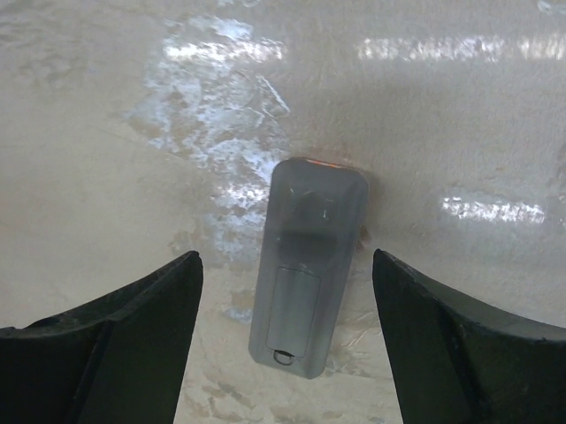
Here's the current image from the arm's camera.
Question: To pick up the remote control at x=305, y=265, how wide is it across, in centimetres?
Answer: 4.8 cm

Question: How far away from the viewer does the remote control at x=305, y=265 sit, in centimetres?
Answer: 18.1 cm

